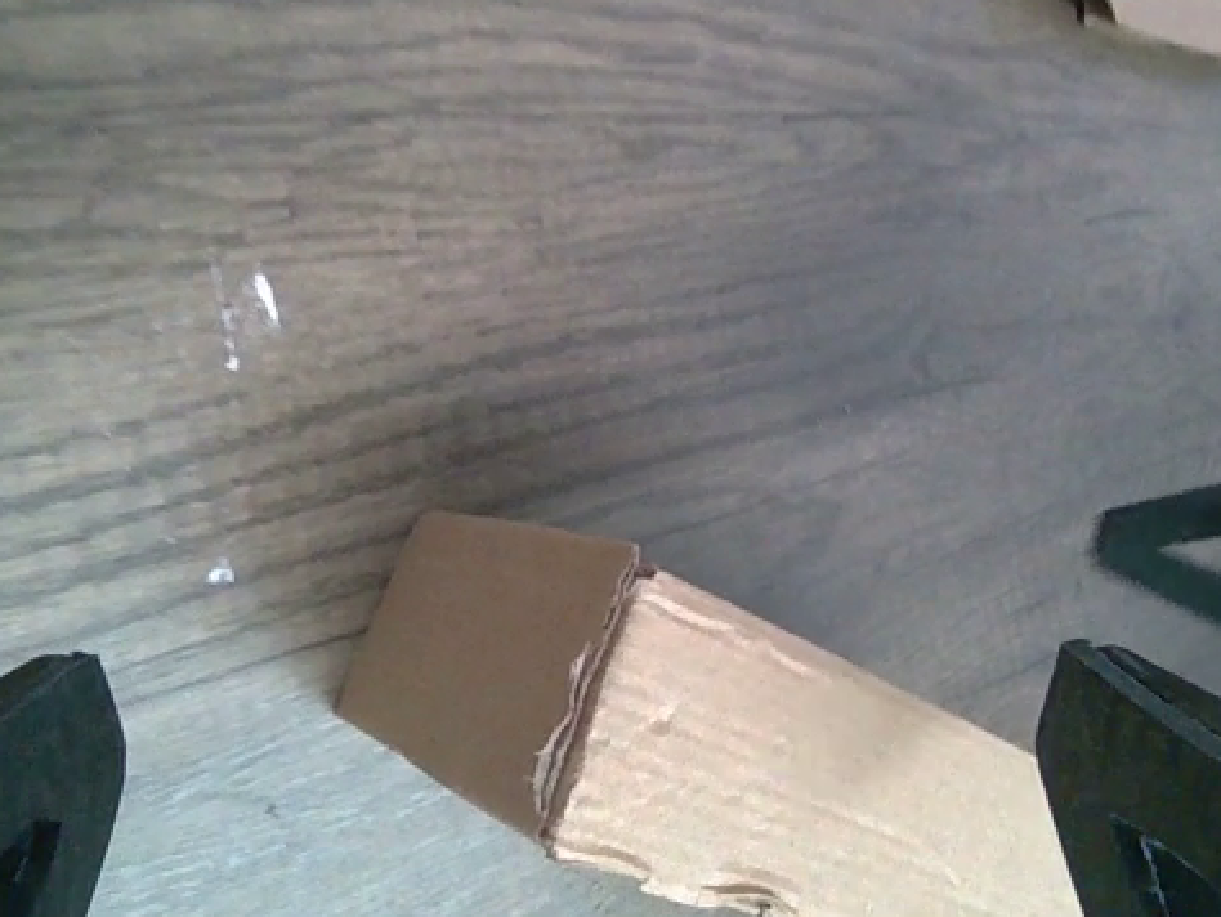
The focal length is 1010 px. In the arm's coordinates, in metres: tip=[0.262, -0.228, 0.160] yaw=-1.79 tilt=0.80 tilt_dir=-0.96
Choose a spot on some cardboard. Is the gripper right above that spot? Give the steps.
Cardboard: at (663, 737)
Spot straight below the gripper: (178, 574)
Gap right in the image ≈ 0.061 m
Gap up in the image ≈ -0.024 m
Image right, in the arm's axes = (cos(yaw), sin(yaw)) = (cos(-1.79), sin(-1.79)) = (-0.217, -0.976)
Image up, in the arm's axes = (-sin(yaw), cos(yaw)) = (0.976, -0.217)
Move = gap right * image right + gap up * image up = 0.061 * (-0.217, -0.976) + (-0.024) * (0.976, -0.217) = (-0.037, -0.054) m
Goal = tip + move = (0.262, -0.228) + (-0.037, -0.054) = (0.225, -0.282) m
Distance to move = sqrt((-0.037)^2 + (-0.054)^2) = 0.065 m
Lined up (within 0.02 m)? 0.065 >= 0.02, so no
